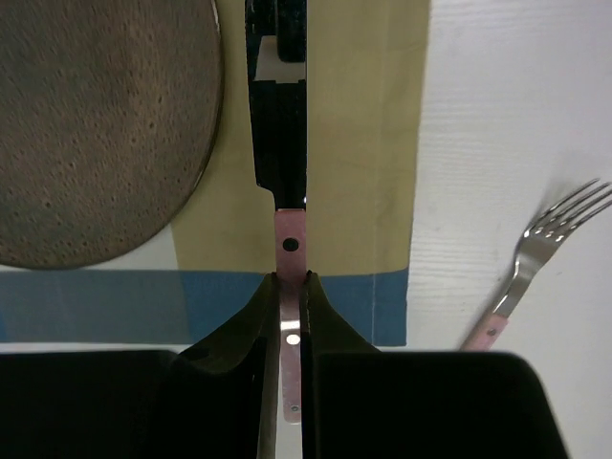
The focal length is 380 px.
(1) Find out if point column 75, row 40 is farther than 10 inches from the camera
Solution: No
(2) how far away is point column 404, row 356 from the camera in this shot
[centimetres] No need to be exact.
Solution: 3 centimetres
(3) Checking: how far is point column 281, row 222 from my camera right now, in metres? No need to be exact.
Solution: 0.13 metres
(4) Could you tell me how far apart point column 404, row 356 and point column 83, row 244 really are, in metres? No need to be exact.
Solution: 0.25 metres
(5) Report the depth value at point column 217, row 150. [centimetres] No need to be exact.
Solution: 22 centimetres
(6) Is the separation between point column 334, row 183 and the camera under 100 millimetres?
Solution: No
